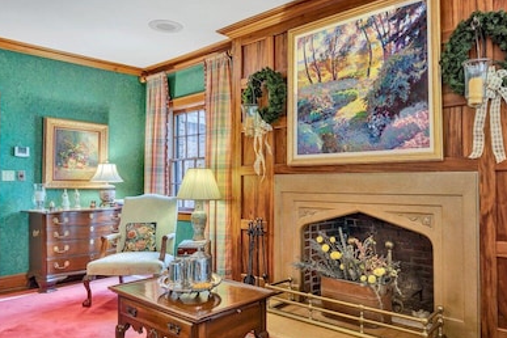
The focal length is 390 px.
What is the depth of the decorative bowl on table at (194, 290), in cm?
191.0
